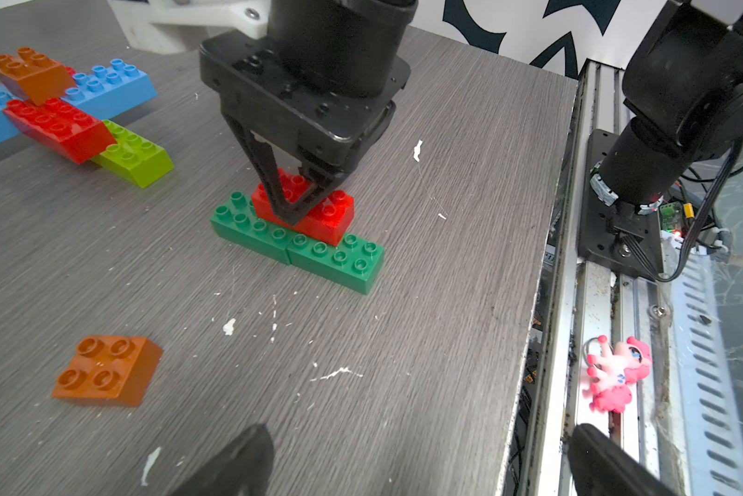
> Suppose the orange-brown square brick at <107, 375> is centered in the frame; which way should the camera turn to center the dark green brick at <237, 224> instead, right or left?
right
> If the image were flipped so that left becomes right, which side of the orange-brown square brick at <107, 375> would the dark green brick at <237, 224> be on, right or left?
left
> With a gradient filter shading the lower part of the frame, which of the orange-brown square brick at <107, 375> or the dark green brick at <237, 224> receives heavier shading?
the orange-brown square brick
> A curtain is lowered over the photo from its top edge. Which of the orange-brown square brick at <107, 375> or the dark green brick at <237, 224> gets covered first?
the dark green brick
